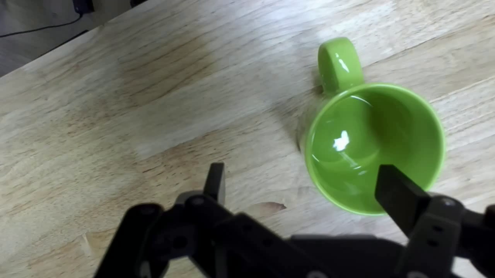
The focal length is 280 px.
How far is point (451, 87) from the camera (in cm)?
25.6
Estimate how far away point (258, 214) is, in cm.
29.6
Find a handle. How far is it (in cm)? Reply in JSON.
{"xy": [339, 65], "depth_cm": 19.0}
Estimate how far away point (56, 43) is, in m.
1.015
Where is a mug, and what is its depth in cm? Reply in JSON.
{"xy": [370, 126], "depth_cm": 26.0}
